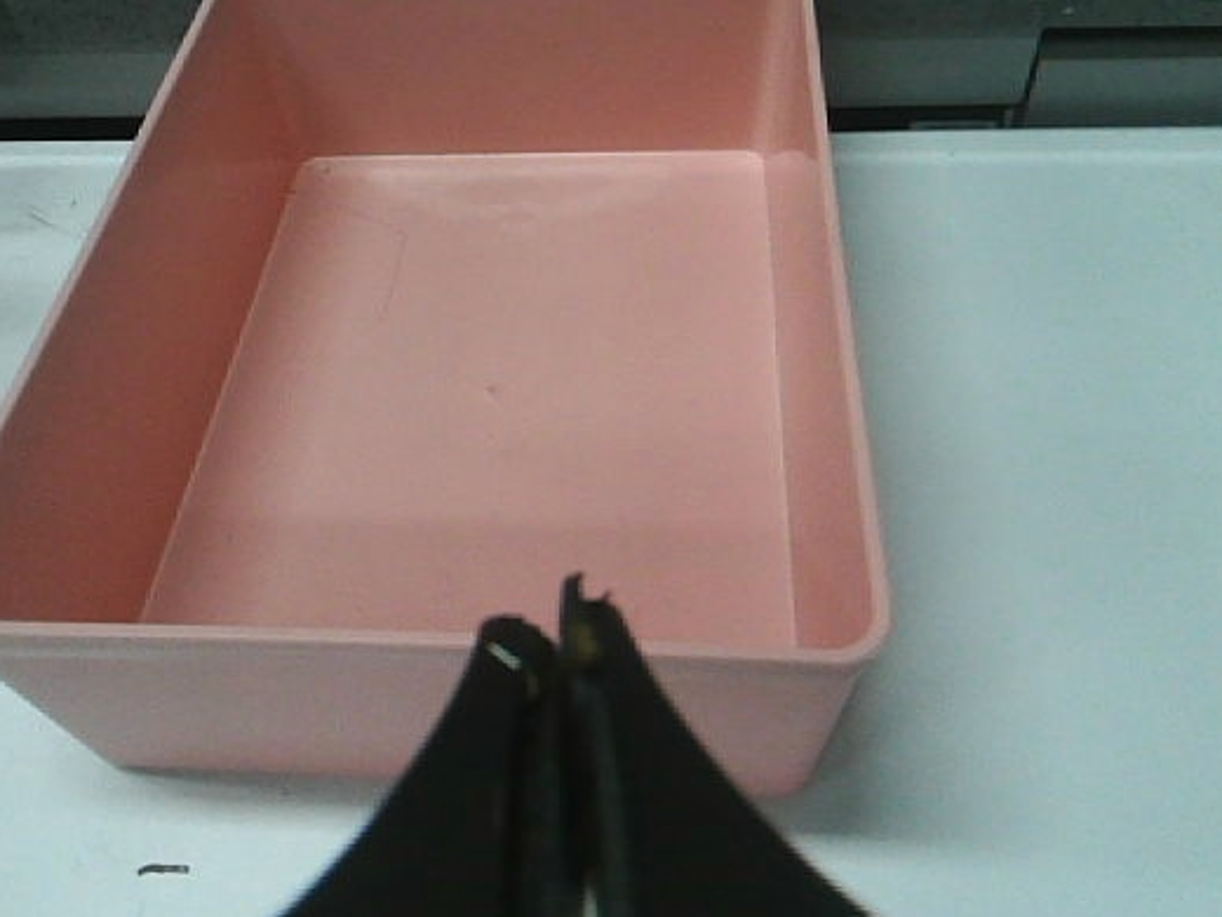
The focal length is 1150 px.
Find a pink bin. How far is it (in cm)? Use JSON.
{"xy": [454, 304], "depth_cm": 47.8}
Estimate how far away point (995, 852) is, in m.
0.323
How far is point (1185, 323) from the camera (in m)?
0.443
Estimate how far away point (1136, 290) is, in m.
0.456
